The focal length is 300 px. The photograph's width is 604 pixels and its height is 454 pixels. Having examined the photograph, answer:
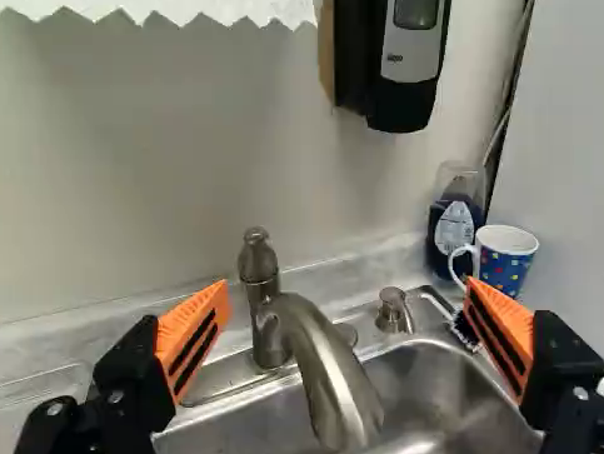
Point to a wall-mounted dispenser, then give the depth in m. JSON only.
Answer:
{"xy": [414, 5], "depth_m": 0.295}

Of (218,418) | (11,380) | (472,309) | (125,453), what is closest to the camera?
(125,453)

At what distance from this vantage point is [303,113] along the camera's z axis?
0.413m

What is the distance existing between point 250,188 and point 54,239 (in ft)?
0.785

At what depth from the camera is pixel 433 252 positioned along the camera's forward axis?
0.534 metres

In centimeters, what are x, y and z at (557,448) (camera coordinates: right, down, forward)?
(7.5, 6.6, 7.9)

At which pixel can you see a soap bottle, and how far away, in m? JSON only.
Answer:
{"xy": [454, 223], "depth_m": 0.476}

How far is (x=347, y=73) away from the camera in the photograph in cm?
36.9

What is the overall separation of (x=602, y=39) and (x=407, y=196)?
0.328 metres

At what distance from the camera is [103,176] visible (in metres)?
0.386

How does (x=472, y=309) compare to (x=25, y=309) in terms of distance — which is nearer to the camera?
(x=472, y=309)

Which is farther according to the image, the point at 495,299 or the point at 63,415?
the point at 495,299

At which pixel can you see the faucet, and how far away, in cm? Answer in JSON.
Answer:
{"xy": [333, 385], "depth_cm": 20.9}

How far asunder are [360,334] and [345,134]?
0.318m

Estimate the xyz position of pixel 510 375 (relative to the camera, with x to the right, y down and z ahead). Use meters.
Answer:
(0.091, 0.066, 0.121)

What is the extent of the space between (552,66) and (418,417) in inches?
22.69

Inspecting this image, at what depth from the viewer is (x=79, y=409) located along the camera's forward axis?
4.70 inches

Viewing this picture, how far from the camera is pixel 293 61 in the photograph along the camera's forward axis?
1.247 ft

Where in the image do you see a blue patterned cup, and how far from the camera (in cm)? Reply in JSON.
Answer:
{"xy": [505, 268], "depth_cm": 40.8}

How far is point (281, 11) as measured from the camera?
191 mm

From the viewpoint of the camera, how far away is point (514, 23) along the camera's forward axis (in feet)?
1.376
